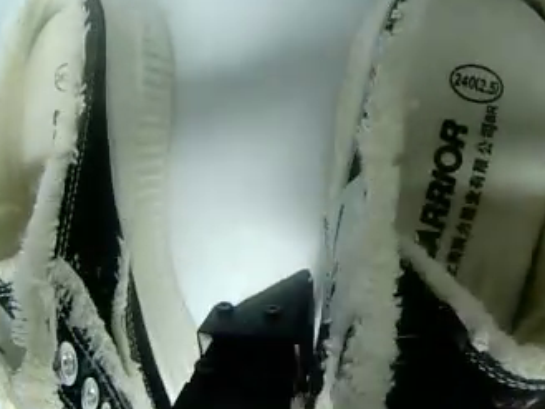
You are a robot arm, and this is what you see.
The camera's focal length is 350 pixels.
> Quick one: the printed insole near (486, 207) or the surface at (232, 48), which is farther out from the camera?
The surface at (232, 48).
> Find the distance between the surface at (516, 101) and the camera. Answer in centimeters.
8.6 cm.
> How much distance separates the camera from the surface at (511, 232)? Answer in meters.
0.096 m.
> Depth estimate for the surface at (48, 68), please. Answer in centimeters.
11.7 cm.
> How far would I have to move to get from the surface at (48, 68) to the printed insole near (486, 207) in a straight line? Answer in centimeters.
17.4 cm.
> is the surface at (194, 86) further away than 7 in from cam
No.
